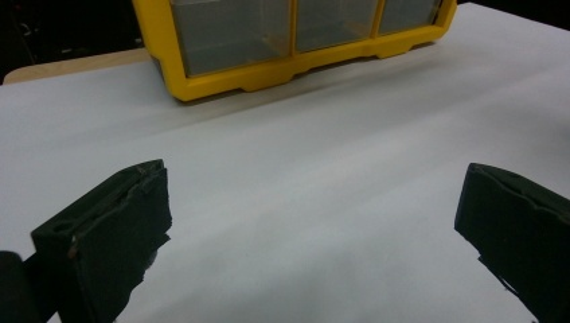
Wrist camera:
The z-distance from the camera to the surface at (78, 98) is 0.294 meters.
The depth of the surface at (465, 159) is 0.245 meters.
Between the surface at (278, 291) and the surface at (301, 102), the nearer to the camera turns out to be the surface at (278, 291).
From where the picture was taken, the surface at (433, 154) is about 0.249 meters away.
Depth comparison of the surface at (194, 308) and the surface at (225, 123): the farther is the surface at (225, 123).
